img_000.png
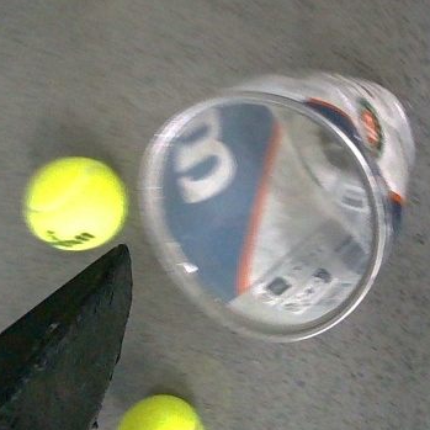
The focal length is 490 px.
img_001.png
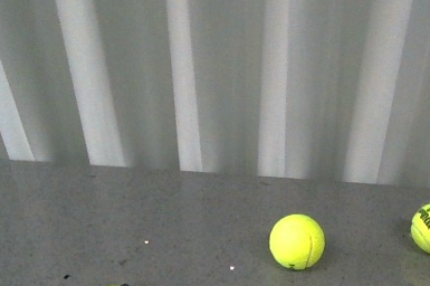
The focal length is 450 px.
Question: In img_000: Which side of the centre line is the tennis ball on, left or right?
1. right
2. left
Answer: 2

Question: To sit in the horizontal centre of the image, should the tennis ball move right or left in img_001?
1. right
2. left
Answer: 2

